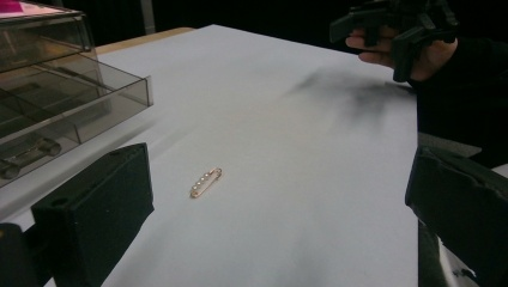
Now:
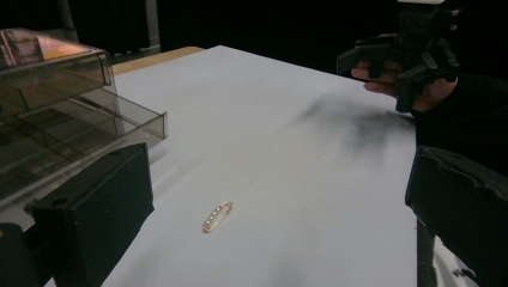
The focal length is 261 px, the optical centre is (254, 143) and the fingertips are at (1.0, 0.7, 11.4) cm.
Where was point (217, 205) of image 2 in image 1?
[206, 172]
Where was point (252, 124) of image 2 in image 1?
[244, 96]
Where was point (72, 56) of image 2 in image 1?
[40, 16]
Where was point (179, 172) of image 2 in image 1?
[166, 142]
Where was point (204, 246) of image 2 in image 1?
[191, 212]
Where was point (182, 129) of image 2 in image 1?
[170, 102]
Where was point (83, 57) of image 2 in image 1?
[54, 18]
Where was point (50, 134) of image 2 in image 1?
[24, 101]
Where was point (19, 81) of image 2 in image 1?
out of view
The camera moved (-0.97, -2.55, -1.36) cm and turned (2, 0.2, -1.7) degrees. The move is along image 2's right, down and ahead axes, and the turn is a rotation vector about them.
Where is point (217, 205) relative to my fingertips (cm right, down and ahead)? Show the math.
Match in image 1: (206, 172)
Lens distortion: small
Without the rotation = (206, 172) rotated by (-2, -0.2, 1.7) degrees = (204, 180)
Parallax in y = 180 - 205 = -25 px
Pixels from centre = 180 - 143 = 37 px
Depth = (focal length * move down - pixels from centre * move ahead) / parallax = (261 * (-2.55) - 37 * (-1.36)) / (-25) = (-665.55 - (-50.32)) / (-25) = -615.23 / (-25) = 24.6 cm
Right of the camera = (x - centre x) * depth / focal length = (217 - 254) * 24.6 / 261 = -3.5 cm
Down from the camera = (y - centre y) * depth / focal length = (205 - 143) * 24.6 / 261 = 5.8 cm
From the fingertips = (right, down, depth) - fingertips = (-3.5, 5.8, 24.6) - (1.0, 0.7, 11.4) = (-4.5, 5.1, 13.2) cm
If I closed now, would that point be between the fingertips? no
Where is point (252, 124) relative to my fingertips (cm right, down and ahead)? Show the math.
Match in image 1: (244, 96)
Lens distortion: small
Without the rotation = (244, 96) rotated by (-2, -0.2, 1.7) degrees = (244, 105)
Parallax in y = 105 - 124 = -19 px
Pixels from centre = 105 - 143 = -38 px
Depth = (focal length * move down - pixels from centre * move ahead) / parallax = (261 * (-2.55) - (-38) * (-1.36)) / (-19) = (-665.55 - 51.68) / (-19) = -717.23 / (-19) = 37.7 cm
Right of the camera = (x - centre x) * depth / focal length = (252 - 254) * 37.7 / 261 = -0.3 cm
Down from the camera = (y - centre y) * depth / focal length = (124 - 143) * 37.7 / 261 = -2.7 cm
From the fingertips = (right, down, depth) - fingertips = (-0.3, -2.7, 37.7) - (1.0, 0.7, 11.4) = (-1.3, -3.4, 26.3) cm
If I closed now, would that point be between the fingertips? no
